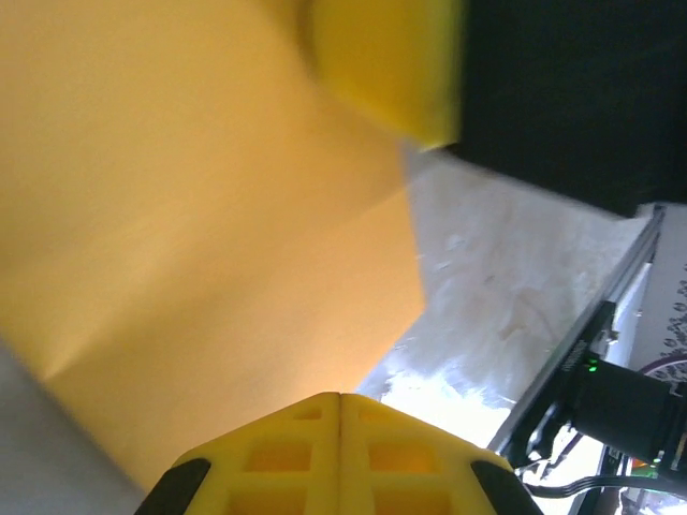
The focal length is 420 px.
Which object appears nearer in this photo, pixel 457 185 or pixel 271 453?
pixel 271 453

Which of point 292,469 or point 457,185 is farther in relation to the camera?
point 457,185

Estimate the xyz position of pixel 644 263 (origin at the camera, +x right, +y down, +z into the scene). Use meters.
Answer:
(0.375, 0.003, 0.508)

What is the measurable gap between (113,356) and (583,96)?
90mm

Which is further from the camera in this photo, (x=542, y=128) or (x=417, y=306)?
(x=417, y=306)

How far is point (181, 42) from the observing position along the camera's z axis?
72 mm

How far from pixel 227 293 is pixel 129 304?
2.0 cm

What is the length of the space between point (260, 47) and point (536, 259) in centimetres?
19.4

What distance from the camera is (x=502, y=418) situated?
0.838 ft

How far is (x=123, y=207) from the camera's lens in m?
0.07

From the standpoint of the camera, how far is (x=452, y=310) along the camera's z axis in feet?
0.56

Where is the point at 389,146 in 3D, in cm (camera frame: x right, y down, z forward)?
(1.5, -3.2, 11.8)

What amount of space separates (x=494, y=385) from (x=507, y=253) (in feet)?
0.26

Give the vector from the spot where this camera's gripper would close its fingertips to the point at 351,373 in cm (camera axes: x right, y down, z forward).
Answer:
(0.4, 0.1, 3.8)

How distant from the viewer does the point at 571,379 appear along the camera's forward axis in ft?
1.07

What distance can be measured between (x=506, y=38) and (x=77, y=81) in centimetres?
6.4

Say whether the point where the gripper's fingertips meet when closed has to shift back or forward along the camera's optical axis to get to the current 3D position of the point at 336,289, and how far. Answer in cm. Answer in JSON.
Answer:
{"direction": "forward", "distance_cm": 2.3}

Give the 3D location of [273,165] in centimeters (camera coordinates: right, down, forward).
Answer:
(-1.4, -2.1, 9.2)

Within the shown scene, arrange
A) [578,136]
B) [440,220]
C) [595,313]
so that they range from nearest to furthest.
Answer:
[578,136], [440,220], [595,313]

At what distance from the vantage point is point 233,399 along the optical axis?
0.10 m

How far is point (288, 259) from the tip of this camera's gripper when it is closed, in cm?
3.8

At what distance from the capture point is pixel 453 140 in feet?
0.23

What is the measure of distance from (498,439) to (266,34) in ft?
0.86

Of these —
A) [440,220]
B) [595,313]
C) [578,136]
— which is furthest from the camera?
[595,313]

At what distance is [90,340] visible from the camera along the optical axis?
2.90 inches

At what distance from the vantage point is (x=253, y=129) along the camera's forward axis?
0.09m

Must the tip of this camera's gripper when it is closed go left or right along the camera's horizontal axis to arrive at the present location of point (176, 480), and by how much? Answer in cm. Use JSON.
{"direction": "left", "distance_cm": 2.3}
